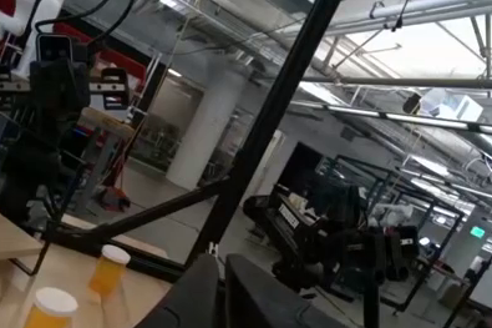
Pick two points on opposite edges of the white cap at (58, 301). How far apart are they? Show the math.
True size ~ 4.4 cm
Edges: (36, 299), (78, 304)
Apparent size = sqrt((78 - 36)**2 + (304 - 299)**2) = 42 px
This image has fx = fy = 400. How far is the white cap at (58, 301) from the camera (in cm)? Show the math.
Depth = focal length * true size / apparent size = 400 * 4.4 / 42 = 41.9 cm
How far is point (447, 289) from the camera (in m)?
4.074
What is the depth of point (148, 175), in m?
5.181
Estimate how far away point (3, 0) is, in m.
3.739
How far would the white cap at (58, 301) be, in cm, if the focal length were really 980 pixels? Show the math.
Depth = focal length * true size / apparent size = 980 * 4.4 / 42 = 102.7 cm
